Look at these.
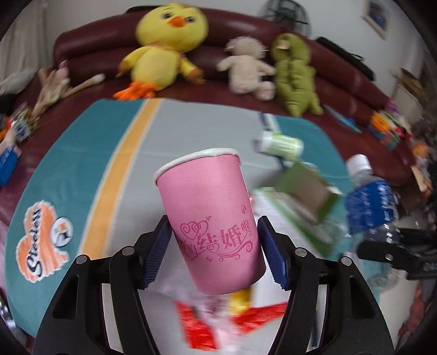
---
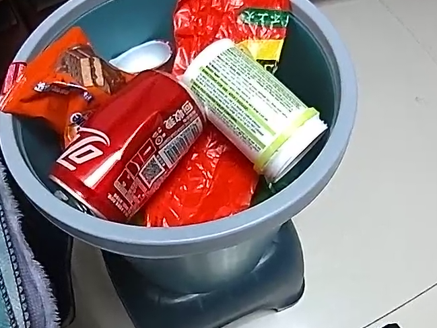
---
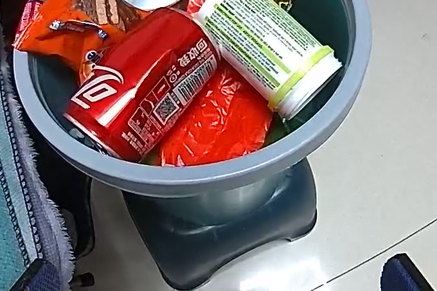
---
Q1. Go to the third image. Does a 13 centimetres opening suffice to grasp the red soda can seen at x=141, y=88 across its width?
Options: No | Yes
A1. Yes

